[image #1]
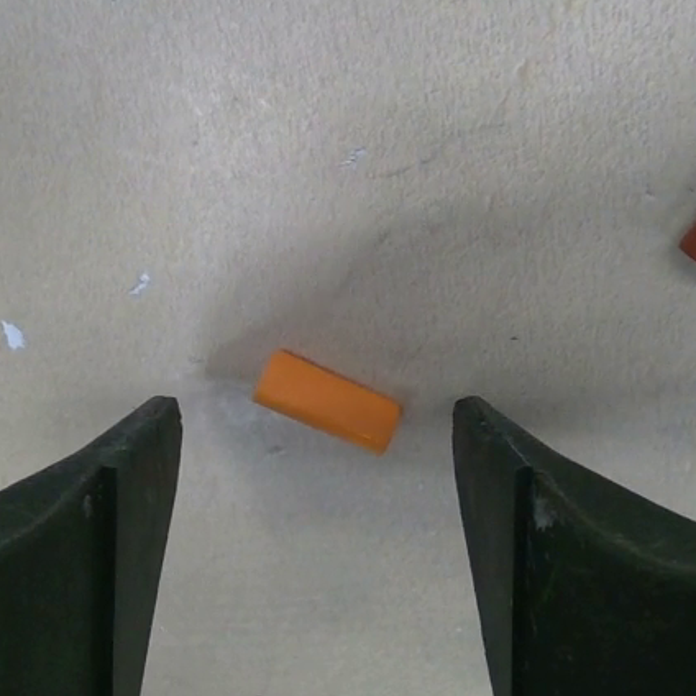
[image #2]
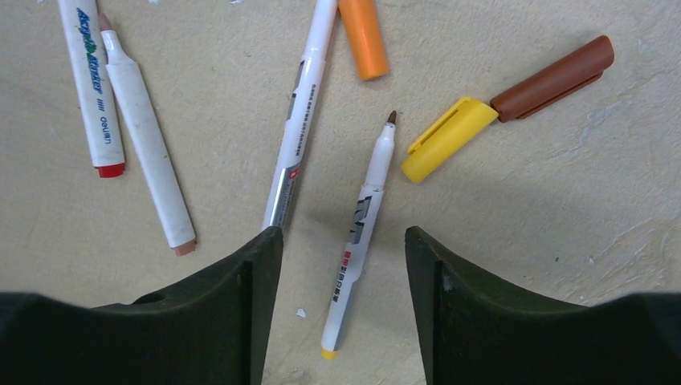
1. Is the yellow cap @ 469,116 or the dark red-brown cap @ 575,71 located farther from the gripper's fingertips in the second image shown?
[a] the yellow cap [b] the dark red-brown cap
b
